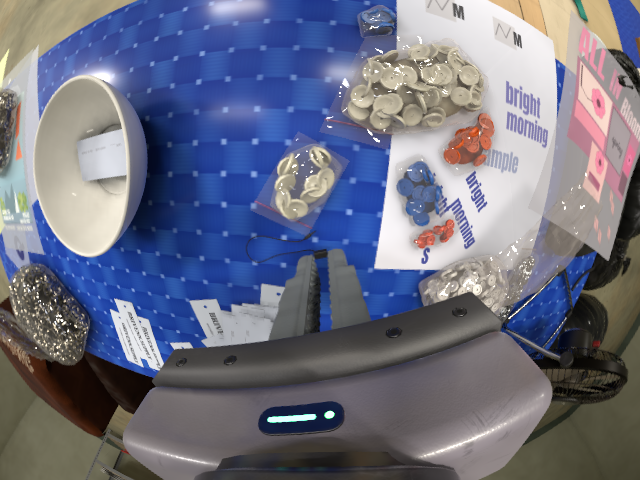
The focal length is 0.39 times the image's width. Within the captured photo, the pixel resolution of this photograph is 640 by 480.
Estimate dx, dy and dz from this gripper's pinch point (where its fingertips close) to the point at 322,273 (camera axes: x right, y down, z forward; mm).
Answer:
(-1, 11, 42)

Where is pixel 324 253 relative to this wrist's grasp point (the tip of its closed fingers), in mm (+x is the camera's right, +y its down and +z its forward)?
(0, -10, -6)

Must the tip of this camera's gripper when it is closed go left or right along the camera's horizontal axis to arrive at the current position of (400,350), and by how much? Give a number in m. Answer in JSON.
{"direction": "right", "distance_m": 0.017}

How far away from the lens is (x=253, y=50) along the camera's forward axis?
0.152 metres

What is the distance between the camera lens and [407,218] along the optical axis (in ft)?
0.683

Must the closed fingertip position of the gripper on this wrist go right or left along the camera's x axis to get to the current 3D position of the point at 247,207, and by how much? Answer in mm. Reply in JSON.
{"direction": "left", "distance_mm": 65}

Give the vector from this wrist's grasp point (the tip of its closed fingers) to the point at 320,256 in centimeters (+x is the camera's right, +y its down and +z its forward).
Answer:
(-0.3, -0.8, -0.5)

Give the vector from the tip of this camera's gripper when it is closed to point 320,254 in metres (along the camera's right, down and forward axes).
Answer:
(-0.003, -0.010, -0.005)

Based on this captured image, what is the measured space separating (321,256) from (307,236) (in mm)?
34

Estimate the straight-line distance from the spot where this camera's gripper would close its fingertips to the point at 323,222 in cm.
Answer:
4.3

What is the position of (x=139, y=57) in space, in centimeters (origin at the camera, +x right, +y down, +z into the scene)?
(-17.0, -17.2, 14.2)

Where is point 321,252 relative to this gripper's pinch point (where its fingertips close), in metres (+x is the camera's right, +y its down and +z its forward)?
(-0.002, -0.011, -0.006)

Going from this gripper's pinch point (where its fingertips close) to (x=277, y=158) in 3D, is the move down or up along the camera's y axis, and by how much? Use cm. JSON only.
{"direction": "up", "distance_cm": 8.5}

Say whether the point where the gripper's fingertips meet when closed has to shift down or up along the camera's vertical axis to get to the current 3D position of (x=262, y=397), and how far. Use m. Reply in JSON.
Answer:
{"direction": "down", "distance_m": 0.018}

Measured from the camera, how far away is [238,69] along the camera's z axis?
0.518 ft

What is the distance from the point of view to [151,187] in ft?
0.628

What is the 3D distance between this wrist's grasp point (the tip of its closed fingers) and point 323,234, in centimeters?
3.8

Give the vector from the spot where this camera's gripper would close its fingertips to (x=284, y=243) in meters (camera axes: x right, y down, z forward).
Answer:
(-0.034, -0.017, 0.030)
